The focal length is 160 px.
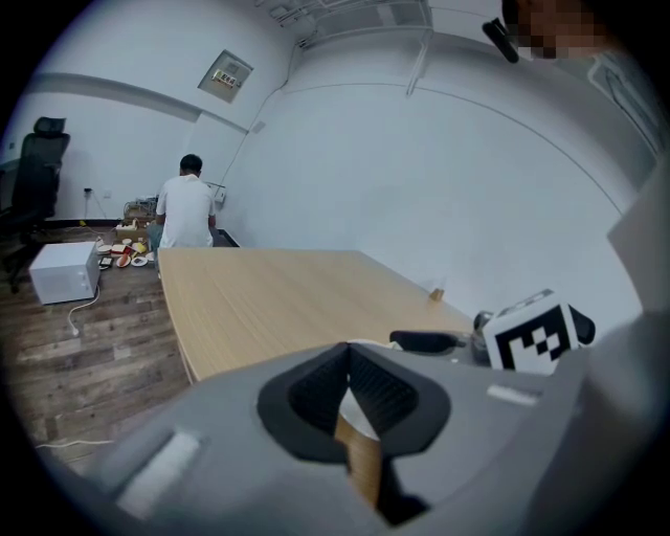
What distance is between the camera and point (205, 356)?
0.114m

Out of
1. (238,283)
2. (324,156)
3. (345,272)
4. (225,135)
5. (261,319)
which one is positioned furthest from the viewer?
(225,135)

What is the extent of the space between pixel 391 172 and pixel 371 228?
15.76 inches

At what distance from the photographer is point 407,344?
0.634 ft

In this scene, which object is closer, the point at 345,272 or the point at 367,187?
the point at 345,272

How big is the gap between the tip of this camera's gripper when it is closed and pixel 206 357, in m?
0.142

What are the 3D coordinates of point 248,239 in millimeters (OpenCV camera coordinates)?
(-954, -284, 1508)

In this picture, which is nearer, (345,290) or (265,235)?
(345,290)

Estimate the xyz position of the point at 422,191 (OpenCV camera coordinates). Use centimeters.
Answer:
(50.1, -45.9, 84.7)

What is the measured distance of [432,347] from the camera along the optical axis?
175 millimetres

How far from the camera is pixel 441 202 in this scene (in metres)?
0.808

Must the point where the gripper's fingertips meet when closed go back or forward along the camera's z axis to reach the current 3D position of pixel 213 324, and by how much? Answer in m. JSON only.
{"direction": "forward", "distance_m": 0.039}

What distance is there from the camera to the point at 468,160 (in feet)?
2.298

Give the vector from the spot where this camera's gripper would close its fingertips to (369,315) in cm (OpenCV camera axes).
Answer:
(5.5, 5.4, 22.3)

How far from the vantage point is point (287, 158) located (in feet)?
4.124

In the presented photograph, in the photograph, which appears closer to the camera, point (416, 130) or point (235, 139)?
point (416, 130)

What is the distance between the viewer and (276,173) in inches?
51.70

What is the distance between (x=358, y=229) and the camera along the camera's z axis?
1.036 meters

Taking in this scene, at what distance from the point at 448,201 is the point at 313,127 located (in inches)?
50.05

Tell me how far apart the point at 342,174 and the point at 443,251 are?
0.857 m

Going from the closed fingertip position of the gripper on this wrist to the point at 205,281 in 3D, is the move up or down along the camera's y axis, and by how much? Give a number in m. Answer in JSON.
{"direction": "up", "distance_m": 0.031}

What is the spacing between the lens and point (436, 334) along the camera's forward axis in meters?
0.178

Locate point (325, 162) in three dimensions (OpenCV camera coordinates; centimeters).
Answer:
(-11.7, -81.2, 110.7)

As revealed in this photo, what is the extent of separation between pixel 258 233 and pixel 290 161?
75.2cm

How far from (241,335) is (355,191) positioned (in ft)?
3.539

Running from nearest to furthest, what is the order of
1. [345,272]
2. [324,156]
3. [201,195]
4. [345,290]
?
1. [345,290]
2. [345,272]
3. [201,195]
4. [324,156]

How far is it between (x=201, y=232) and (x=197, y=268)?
0.886m
